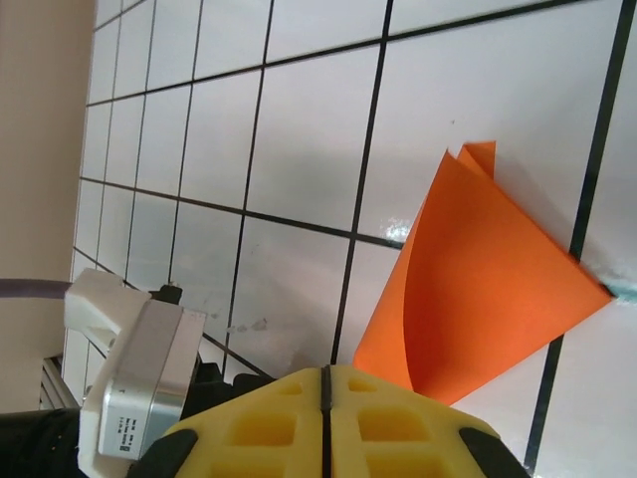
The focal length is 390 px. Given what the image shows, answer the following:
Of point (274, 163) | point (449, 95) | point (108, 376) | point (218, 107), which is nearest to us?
point (108, 376)

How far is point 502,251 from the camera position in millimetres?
149

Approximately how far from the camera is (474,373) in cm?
15.6

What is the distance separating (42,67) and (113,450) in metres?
0.632

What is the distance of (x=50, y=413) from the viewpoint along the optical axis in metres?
0.195

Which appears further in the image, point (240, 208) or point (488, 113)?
point (240, 208)

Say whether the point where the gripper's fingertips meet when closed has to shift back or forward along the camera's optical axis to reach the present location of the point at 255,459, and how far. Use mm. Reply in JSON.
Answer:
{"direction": "back", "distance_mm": 36}

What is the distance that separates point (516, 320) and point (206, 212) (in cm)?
23.7

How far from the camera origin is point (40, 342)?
65.0 cm

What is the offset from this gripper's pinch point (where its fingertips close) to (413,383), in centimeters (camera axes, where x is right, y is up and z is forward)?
(3.7, -2.3, 6.8)

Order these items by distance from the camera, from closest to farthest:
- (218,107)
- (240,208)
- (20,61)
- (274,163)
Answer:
(274,163) → (240,208) → (218,107) → (20,61)

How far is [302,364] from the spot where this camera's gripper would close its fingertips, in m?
0.142

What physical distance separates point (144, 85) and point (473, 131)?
36.5cm

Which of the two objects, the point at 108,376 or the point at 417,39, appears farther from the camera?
the point at 417,39

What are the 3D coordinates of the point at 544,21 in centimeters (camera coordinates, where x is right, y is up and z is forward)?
(8.5, 8.3, 14.6)

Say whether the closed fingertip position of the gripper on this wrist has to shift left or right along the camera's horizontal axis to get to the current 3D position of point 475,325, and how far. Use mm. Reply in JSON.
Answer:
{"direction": "right", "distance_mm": 60}

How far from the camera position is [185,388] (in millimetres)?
125

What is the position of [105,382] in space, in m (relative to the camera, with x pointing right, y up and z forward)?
(-0.067, -0.044, 0.122)

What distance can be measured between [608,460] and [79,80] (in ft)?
2.375

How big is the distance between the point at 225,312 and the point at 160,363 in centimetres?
16.1

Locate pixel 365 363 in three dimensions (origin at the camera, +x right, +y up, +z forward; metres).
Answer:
(0.023, -0.059, 0.190)

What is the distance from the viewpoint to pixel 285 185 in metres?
0.245

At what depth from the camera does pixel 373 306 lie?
0.643ft

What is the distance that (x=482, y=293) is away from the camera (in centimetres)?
15.4

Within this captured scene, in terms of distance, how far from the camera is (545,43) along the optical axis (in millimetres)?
145

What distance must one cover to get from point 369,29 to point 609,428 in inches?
7.88
